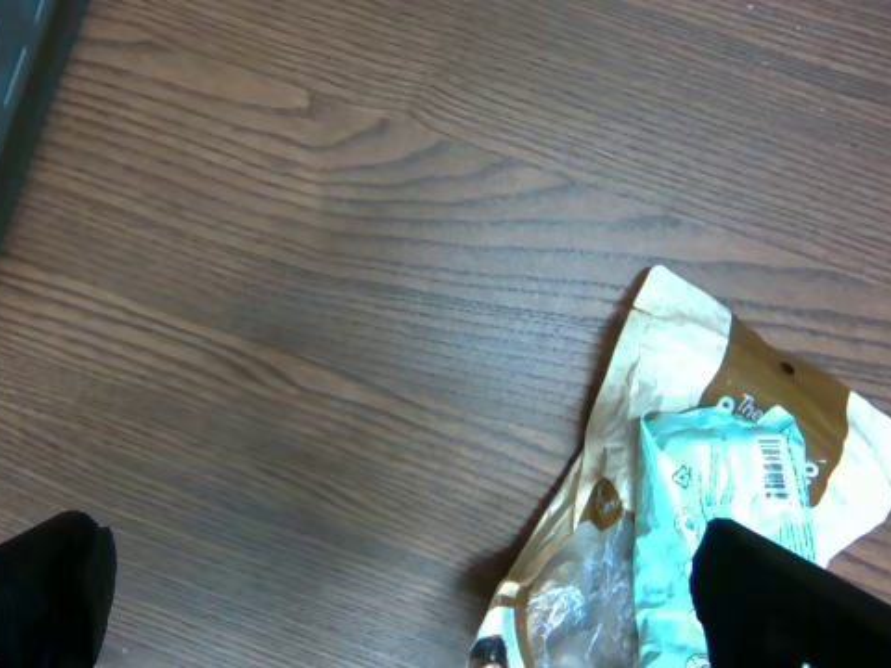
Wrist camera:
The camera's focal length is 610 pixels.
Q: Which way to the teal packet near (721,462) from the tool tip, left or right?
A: right
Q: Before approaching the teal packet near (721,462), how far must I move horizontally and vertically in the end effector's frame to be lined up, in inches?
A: 5.2 right; 3.1 down
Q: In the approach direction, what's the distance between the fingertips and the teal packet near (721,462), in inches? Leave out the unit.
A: 4.8
